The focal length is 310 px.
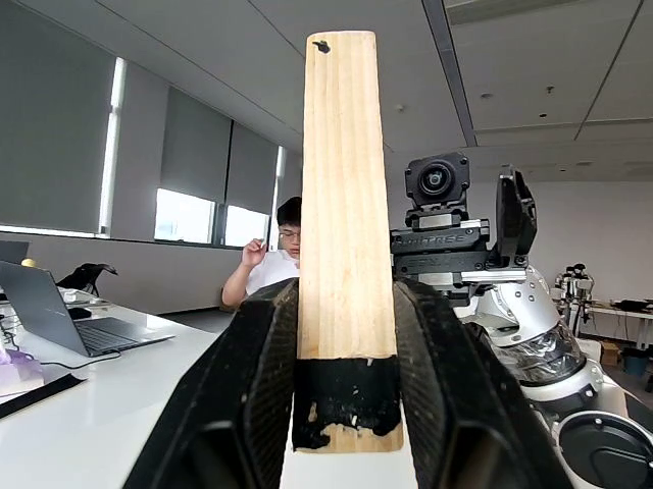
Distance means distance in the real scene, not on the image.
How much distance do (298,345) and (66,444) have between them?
23.29 inches

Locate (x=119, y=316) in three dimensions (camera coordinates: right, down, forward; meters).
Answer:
(-0.798, 0.188, 1.137)

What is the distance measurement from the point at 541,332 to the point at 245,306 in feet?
0.81

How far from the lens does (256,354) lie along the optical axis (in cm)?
6.0

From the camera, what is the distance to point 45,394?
580 mm

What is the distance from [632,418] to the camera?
0.22 meters

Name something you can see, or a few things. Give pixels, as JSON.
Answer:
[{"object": "black cable", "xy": [72, 368]}, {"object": "white table", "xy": [121, 406]}, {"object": "dark recessed track", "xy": [445, 60]}]

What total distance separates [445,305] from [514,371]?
232mm

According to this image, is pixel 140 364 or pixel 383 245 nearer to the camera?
pixel 383 245

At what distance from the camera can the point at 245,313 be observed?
0.07 metres

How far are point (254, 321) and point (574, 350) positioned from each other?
272 mm

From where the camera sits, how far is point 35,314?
2.666 feet

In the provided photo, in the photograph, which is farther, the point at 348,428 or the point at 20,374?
the point at 20,374

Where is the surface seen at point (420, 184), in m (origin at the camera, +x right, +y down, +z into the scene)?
(0.067, -0.064, 0.248)

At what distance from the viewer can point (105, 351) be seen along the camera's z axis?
799mm

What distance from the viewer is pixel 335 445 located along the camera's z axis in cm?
8.2

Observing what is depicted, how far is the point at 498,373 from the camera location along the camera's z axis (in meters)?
0.06
